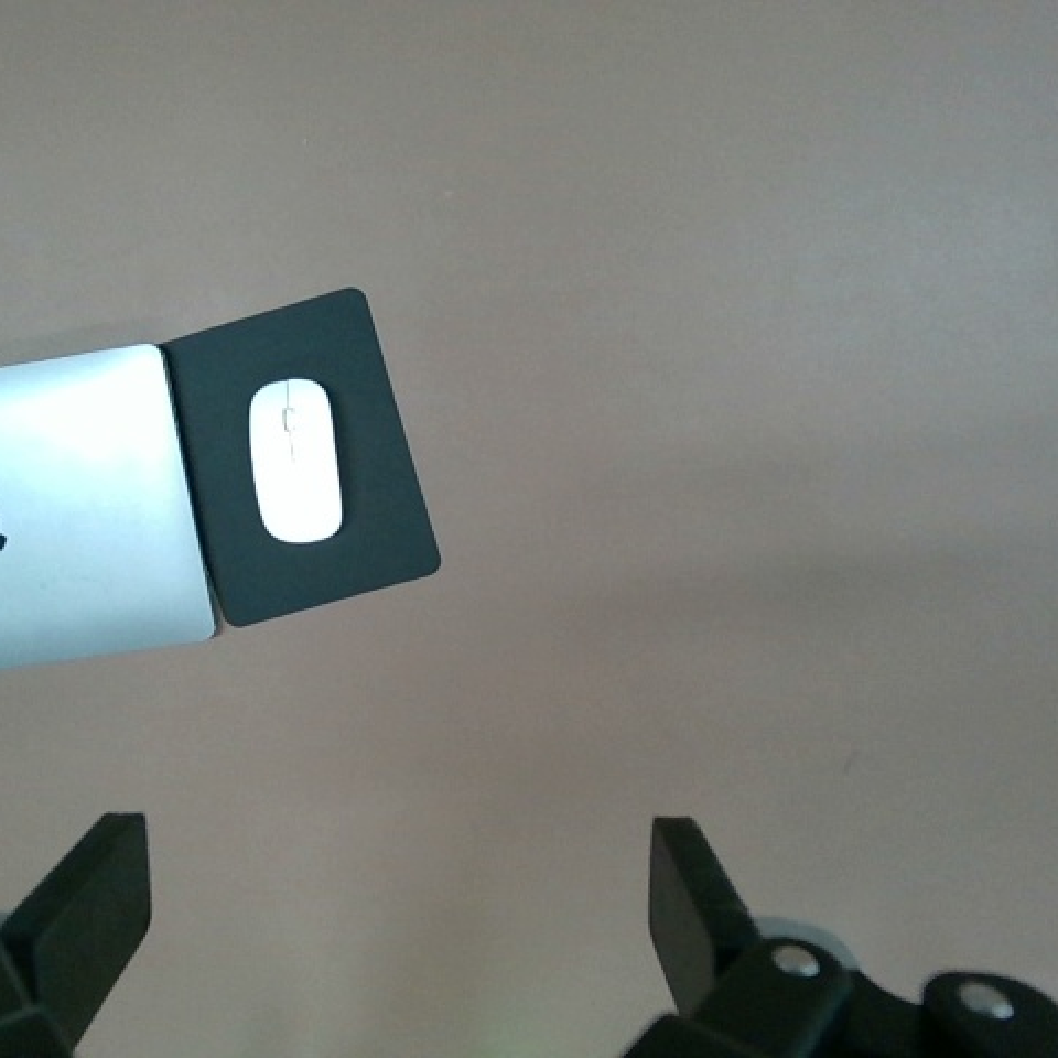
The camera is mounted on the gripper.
What's the range from the camera to the white mouse near x=292, y=413?
Options: 0.317 m | 0.581 m
Answer: 0.581 m
Check whether the white mouse near x=292, y=413 measures more than 0.1 m from side to side.
Options: Yes | No
Answer: No
How long is the white mouse near x=292, y=413, as best you can tell?
Options: 0.112 m | 0.063 m | 0.035 m
Answer: 0.112 m
